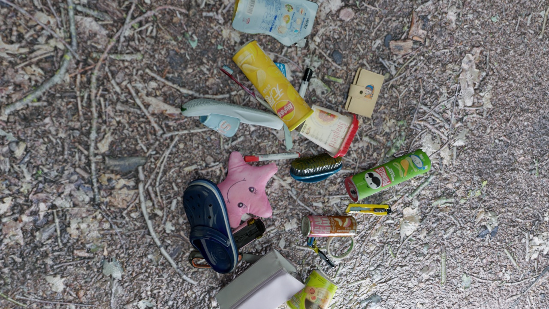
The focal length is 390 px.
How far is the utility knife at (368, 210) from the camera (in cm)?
112.7
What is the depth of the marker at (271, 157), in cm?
99.5
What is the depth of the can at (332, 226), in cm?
107.6
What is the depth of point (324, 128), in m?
0.914
